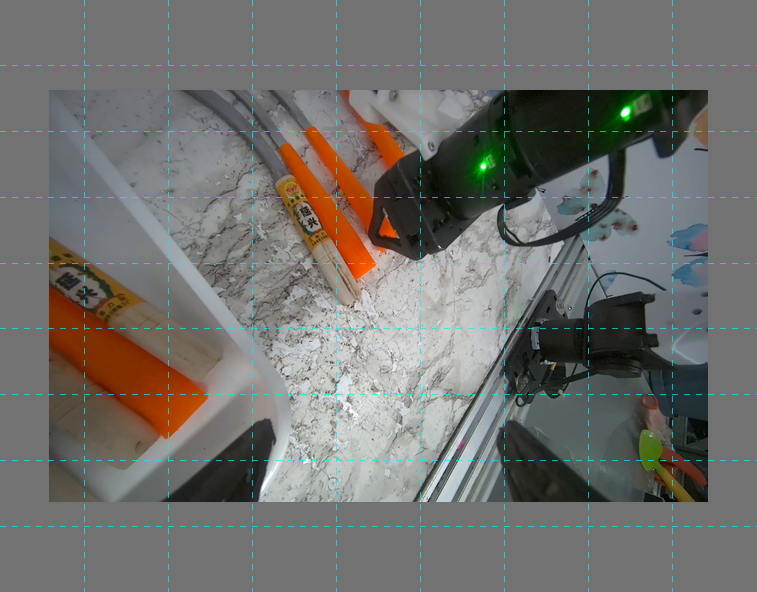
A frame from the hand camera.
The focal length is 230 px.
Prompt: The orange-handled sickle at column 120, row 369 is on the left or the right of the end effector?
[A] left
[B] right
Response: A

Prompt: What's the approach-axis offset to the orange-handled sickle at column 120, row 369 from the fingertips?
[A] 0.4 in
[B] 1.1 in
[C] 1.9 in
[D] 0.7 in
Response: C

